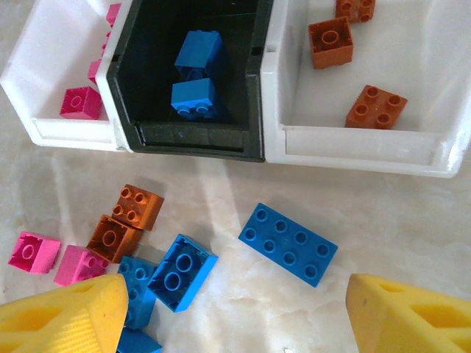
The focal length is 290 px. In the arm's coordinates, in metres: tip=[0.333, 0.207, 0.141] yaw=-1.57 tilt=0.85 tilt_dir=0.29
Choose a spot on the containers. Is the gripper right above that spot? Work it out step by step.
Containers: pixel (353, 151)
Spot straight below the gripper: (291, 286)
Gap right in the picture ≈ 0.051 m
Gap up in the picture ≈ 0.083 m
Picture right, in the arm's axes = (cos(yaw), sin(yaw)) = (cos(-1.57), sin(-1.57)) = (0.001, -1.000)
Picture up, in the arm's axes = (-sin(yaw), cos(yaw)) = (1.000, 0.001)
Move = gap right × picture right + gap up × picture up = 0.051 × (0.001, -1.000) + 0.083 × (1.000, 0.001) = (0.083, -0.051) m
Target = tip + move = (0.333, 0.207) + (0.083, -0.051) = (0.416, 0.156) m
Distance to move = √(0.083² + (-0.051)²) = 0.097 m
Lined up (within 0.02 m)? 0.097 ≥ 0.02, so no
